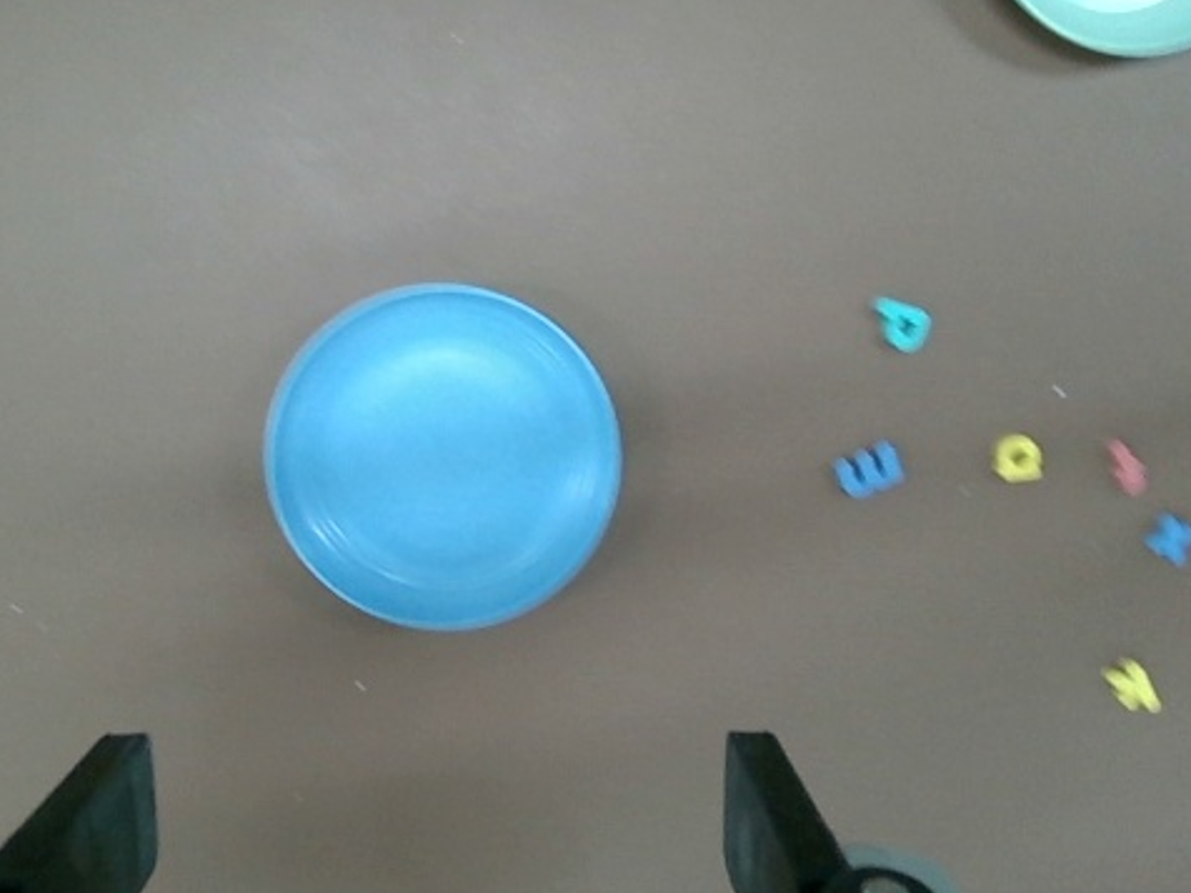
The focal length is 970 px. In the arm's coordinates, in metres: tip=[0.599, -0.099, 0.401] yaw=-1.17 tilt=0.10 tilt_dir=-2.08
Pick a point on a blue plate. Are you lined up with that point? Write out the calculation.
Blue plate: pixel (446, 454)
Going straight down, the gripper lands at: (440, 380)
Error right in the image ≈ 0.002 m
Error up in the image ≈ -0.043 m
Image right, in the arm's axes = (cos(yaw), sin(yaw)) = (cos(-1.17), sin(-1.17)) = (0.390, -0.921)
Image up, in the arm's axes = (-sin(yaw), cos(yaw)) = (0.921, 0.390)
Move = error right × image right + error up × image up = 0.002 × (0.390, -0.921) + (-0.043) × (0.921, 0.390) = (-0.039, -0.019) m
New position = tip + move = (0.599, -0.099) + (-0.039, -0.019) = (0.560, -0.118) m
Length of the move = √((-0.039)² + (-0.019)²) = 0.043 m
Lined up (within 0.02 m)? 0.043 ≥ 0.02, so no
